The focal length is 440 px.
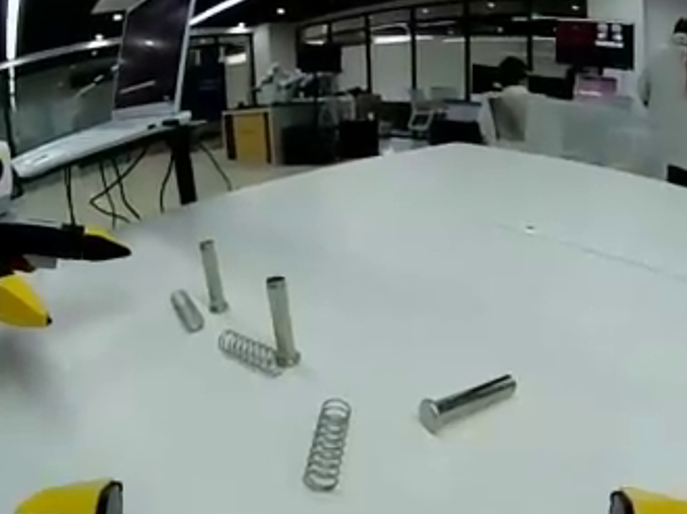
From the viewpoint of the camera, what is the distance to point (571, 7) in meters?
4.684

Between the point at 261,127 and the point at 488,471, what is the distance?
5361 mm

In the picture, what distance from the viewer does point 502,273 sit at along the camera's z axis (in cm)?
38.2

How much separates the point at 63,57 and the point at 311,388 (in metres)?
6.607

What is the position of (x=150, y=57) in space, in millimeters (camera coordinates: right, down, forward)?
(-320, -340, 634)

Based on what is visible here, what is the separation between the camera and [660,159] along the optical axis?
3.397 feet

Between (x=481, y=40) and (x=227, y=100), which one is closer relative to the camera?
(x=481, y=40)

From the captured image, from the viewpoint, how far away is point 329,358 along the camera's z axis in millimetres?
277

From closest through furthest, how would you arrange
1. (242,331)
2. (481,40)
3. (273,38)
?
(242,331) < (481,40) < (273,38)

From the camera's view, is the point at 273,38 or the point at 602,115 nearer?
the point at 602,115

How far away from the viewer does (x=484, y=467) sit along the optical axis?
18.4 centimetres

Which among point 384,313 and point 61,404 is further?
point 384,313

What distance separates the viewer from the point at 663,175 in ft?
3.385

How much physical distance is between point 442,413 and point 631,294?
0.244 m

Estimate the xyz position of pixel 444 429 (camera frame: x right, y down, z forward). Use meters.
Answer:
(0.052, 0.089, 0.211)

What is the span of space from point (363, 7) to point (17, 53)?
5082mm

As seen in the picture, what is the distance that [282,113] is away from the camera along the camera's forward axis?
16.521ft

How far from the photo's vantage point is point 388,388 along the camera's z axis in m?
0.246

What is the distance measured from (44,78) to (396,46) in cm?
508.3

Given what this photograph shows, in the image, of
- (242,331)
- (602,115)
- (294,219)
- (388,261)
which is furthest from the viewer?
(602,115)

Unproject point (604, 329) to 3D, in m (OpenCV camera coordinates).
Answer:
(0.195, 0.050, 0.285)

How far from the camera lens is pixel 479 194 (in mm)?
655

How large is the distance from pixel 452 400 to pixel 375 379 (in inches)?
2.14
